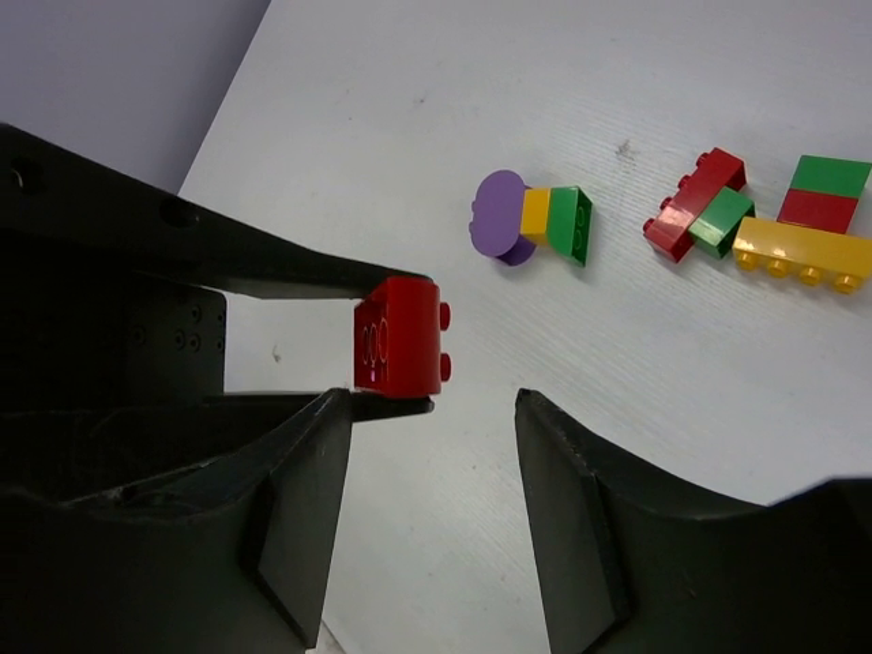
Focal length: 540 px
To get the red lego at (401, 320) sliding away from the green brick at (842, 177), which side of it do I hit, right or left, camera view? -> right
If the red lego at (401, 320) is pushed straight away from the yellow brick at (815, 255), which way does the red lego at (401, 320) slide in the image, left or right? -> left
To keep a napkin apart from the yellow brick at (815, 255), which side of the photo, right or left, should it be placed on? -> left
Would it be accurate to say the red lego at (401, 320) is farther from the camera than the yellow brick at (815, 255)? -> no
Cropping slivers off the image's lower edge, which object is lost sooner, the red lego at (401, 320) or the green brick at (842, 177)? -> the red lego
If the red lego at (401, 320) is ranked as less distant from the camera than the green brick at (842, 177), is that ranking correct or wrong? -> correct
